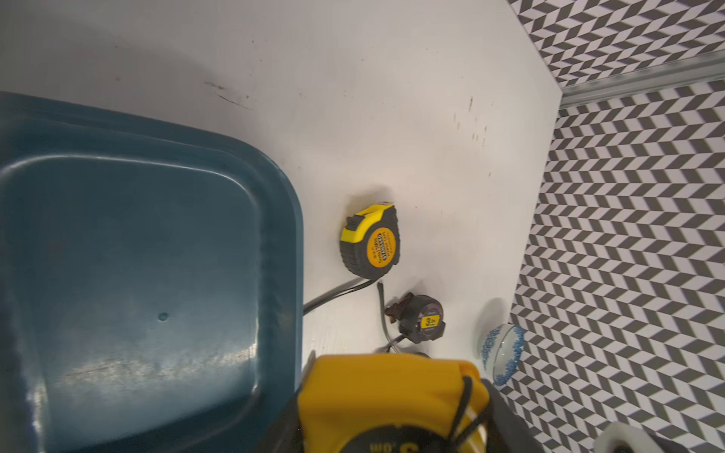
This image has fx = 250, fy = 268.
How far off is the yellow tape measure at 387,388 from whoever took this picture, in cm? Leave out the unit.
7.4
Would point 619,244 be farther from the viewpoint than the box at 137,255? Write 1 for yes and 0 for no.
1
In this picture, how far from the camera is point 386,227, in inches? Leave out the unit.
11.1
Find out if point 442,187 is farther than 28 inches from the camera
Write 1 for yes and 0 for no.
0
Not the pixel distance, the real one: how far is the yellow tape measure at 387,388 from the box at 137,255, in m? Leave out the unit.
0.212
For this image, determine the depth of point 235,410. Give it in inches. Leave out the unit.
9.3
